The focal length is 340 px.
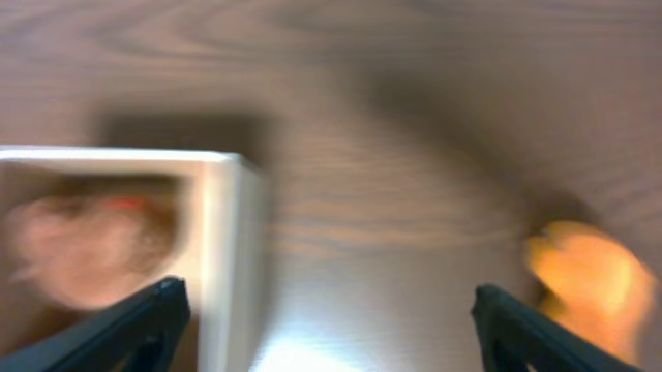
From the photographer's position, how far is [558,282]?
0.865 ft

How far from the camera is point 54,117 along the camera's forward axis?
13.77 inches

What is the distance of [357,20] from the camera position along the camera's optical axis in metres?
0.351

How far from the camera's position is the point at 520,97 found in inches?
13.02

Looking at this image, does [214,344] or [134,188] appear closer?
[214,344]

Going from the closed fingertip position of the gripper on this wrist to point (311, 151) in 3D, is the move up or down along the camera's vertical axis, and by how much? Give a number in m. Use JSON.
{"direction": "up", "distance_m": 0.068}

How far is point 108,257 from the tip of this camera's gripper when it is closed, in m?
0.215

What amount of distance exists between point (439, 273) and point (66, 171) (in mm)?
349

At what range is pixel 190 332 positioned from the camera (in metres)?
0.307

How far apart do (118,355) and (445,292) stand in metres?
0.291

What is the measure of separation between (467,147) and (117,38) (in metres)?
0.385

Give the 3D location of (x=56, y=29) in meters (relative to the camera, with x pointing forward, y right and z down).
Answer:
(0.365, -0.298, -0.170)

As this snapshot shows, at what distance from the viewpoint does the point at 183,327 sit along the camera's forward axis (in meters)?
0.096

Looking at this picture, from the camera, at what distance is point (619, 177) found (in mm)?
315

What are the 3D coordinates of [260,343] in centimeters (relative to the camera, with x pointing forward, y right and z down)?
(30.8, -6.2, 14.6)

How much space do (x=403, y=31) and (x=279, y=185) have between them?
20.4cm

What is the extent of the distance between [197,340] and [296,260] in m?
0.115

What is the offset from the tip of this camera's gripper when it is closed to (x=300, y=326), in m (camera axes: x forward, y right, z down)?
(0.214, -0.025, 0.096)

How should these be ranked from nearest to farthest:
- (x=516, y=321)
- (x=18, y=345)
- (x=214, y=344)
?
(x=516, y=321) → (x=214, y=344) → (x=18, y=345)

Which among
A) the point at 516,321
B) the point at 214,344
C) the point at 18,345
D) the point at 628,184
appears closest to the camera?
the point at 516,321

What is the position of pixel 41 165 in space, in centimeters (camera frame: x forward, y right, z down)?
(27.4, -23.6, -1.6)

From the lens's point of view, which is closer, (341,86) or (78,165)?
(78,165)

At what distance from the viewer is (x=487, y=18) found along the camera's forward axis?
1.130 ft

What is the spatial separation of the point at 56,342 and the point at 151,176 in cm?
28.1

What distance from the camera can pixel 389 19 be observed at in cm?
34.9

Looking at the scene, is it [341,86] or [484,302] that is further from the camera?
[341,86]

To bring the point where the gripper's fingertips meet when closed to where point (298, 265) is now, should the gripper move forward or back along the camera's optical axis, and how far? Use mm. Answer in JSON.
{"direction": "forward", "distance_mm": 222}
